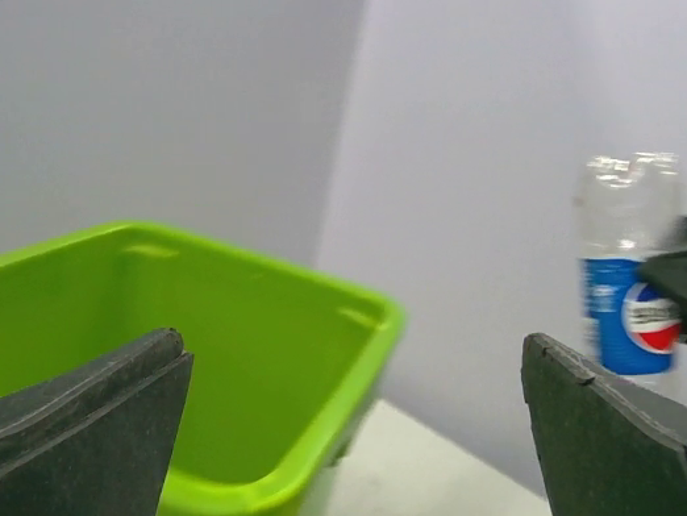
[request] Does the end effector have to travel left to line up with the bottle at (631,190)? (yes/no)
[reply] No.
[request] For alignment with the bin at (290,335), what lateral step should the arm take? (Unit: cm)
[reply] Left: 7.3 cm.
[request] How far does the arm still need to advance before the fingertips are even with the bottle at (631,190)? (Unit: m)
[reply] 0.192 m.
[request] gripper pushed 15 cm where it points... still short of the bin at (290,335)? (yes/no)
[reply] Yes.
